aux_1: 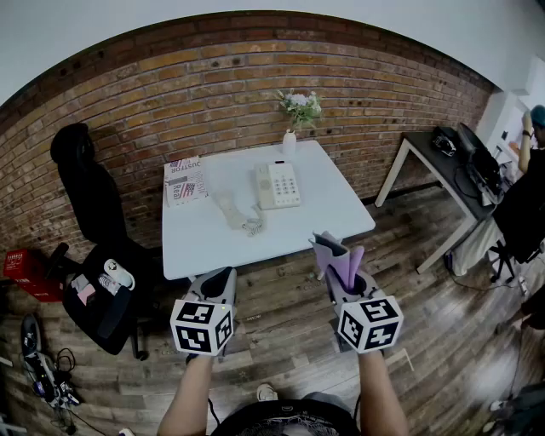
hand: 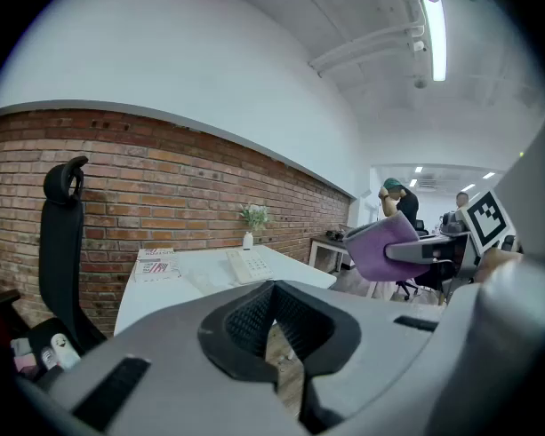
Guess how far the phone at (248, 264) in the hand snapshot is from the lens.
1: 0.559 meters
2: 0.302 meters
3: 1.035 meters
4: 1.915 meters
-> 1
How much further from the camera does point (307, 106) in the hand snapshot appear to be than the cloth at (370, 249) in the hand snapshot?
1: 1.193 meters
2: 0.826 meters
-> 2
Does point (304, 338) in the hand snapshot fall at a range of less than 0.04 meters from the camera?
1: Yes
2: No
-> 2
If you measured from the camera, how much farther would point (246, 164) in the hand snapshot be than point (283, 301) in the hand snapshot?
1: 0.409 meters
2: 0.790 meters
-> 2
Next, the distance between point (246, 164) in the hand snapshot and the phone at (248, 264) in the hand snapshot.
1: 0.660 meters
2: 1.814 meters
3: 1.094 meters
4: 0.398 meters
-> 1
